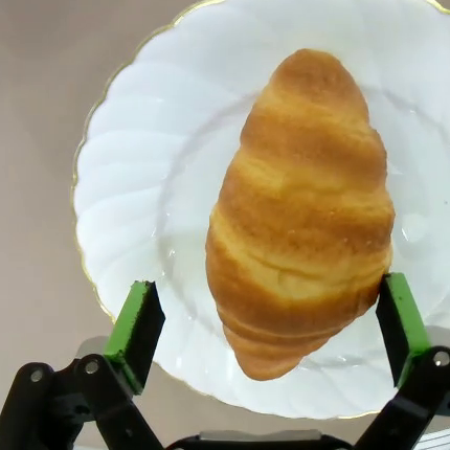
At what distance from the camera does the golden-brown ridged bread appear? Use mm.

113 mm

Would a 49 mm slot accommodate the golden-brown ridged bread widthwise?

Nope

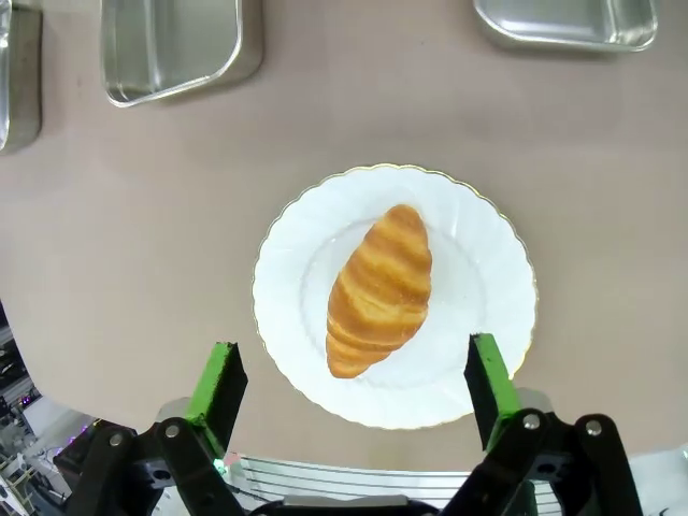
At what distance from the camera does the golden-brown ridged bread appear? Use mm.

250 mm

